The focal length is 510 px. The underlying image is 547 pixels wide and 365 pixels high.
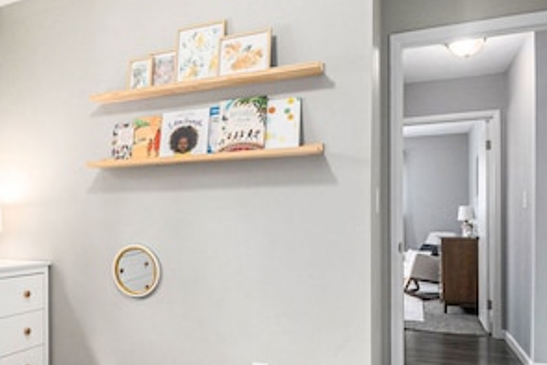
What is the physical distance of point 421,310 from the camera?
666 centimetres

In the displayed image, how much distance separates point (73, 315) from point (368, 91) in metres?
1.94

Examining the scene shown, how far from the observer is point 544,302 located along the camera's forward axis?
13.5 feet

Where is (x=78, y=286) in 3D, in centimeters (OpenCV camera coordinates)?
(-111, 59, 275)

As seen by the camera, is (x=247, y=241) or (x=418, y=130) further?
(x=418, y=130)

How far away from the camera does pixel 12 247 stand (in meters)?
2.90

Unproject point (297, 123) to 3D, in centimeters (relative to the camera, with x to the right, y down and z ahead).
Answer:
(8, -26, 245)

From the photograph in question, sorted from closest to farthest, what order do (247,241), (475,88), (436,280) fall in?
(247,241)
(475,88)
(436,280)

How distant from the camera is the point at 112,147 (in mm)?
2714

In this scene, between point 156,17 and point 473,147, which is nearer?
point 156,17

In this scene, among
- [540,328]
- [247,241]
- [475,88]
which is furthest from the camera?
[475,88]

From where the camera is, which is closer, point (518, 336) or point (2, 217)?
point (2, 217)

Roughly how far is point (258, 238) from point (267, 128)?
52 centimetres

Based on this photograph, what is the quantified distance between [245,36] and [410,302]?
18.0ft

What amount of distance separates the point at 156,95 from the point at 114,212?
673 mm

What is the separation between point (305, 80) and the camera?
249 cm

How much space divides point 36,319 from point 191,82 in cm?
156

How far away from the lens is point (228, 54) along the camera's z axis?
2.55 m

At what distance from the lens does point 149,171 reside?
2675 millimetres

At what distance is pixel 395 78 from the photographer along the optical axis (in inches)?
124

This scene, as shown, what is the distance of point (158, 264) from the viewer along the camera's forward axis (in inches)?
103

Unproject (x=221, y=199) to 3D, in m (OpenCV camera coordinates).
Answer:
(-0.27, 0.09, 2.57)

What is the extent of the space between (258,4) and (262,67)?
1.13 ft
